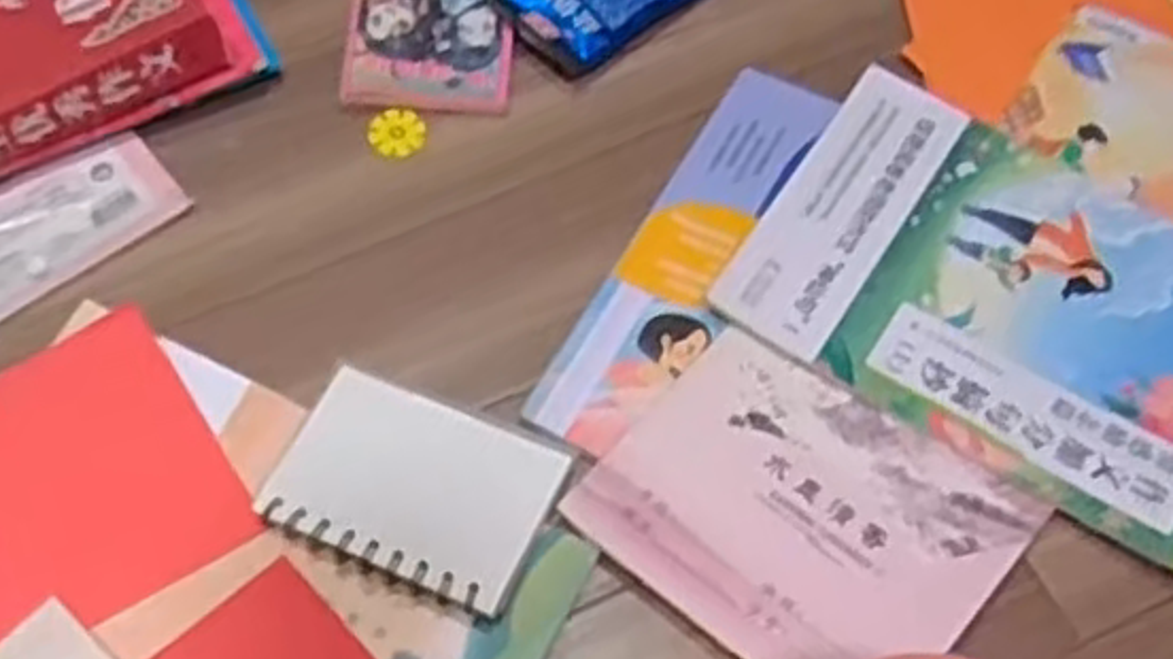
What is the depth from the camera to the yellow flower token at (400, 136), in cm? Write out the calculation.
Opposite edges: (366, 133), (427, 133)
Actual size across the line of sight ≈ 3.5 cm
Size in the image = 427 − 366 = 61 px
Focal length ≈ 1260 px
Depth = focal length × actual size / size in the image = 1260 × 3.5 / 61 = 72.3 cm
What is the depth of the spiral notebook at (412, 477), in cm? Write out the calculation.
Opposite edges: (296, 433), (535, 541)
Actual size across the line of sight ≈ 12.4 cm
Size in the image = √((535 − 296)² + (541 − 433)²) = 262 px
Depth = focal length × actual size / size in the image = 1260 × 12.4 / 262 = 59.6 cm
